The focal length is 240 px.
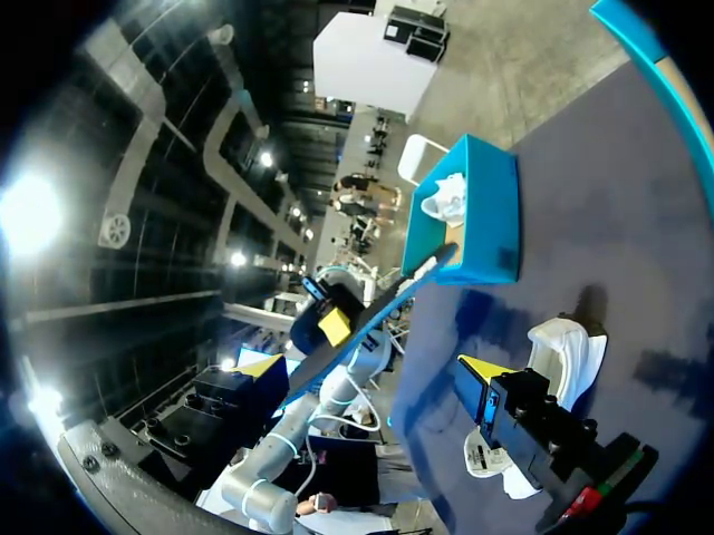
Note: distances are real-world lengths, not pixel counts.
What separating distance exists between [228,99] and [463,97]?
16.520 ft

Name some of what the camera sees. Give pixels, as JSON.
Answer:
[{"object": "sneaker", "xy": [558, 357]}, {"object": "insole", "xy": [385, 313]}]

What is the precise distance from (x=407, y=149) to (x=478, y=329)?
1623 mm

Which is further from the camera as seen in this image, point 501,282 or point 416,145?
point 416,145

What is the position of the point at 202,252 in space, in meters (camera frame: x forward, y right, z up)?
(4.787, -4.293, 0.546)

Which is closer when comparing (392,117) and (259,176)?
(392,117)

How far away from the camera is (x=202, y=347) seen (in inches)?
203.67

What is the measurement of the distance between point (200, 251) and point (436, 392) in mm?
6144

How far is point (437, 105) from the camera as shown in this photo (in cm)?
328.7

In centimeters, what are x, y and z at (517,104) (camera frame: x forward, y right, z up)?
(129.3, 120.6, 142.1)

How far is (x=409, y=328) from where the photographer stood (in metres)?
0.97

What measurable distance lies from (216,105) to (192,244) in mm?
3342

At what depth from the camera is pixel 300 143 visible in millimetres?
6695

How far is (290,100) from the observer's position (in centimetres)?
534.0

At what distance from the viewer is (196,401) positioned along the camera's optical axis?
0.06 meters

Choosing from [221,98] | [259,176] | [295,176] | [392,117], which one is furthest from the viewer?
[295,176]

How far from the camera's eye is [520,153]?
41.2 cm

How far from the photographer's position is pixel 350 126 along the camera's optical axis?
6066mm
